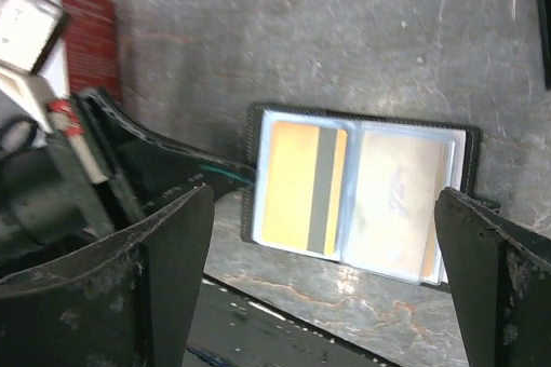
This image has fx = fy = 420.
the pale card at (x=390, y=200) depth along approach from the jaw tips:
6.4cm
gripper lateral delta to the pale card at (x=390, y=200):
right 4.2cm
